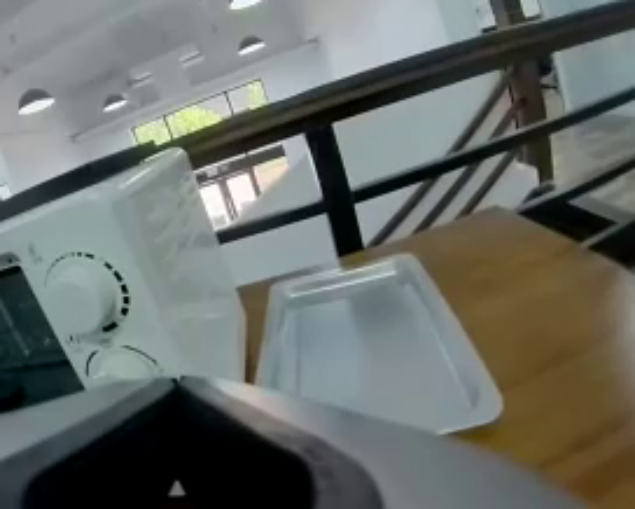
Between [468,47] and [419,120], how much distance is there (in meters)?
1.60

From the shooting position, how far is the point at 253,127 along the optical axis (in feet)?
2.20

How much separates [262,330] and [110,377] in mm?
312

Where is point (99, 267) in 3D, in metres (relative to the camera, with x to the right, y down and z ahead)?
(-0.114, 0.010, 0.164)

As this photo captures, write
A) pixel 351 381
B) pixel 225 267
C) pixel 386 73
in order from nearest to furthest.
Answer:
1. pixel 351 381
2. pixel 225 267
3. pixel 386 73

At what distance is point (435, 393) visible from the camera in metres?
0.34

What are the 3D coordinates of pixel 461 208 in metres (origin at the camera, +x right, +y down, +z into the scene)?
(0.951, -0.277, 2.412)

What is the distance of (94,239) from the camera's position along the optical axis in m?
0.16

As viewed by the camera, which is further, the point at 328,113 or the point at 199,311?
the point at 328,113

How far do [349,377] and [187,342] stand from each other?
213mm

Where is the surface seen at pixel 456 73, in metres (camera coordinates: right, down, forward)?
(0.309, -0.356, 0.706)

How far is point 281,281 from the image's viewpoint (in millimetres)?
576

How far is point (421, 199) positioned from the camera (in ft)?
7.61

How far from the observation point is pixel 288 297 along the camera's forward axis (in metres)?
0.54

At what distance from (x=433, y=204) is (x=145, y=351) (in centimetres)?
236.7

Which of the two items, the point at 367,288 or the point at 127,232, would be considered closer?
the point at 127,232

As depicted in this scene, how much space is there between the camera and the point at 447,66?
691 mm

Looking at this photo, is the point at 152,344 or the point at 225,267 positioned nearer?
the point at 152,344

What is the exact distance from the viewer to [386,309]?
0.48 m

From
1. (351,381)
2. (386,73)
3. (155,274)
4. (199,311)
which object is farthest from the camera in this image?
(386,73)

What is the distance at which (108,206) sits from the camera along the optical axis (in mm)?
157

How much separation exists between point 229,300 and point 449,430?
256 mm

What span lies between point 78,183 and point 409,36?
13.065 ft
